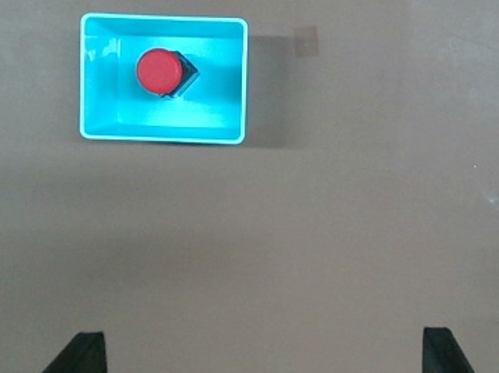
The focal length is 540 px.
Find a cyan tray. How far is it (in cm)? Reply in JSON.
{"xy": [217, 79], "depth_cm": 52.7}
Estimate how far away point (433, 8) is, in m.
0.524
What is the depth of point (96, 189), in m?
0.536
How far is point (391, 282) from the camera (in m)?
0.544
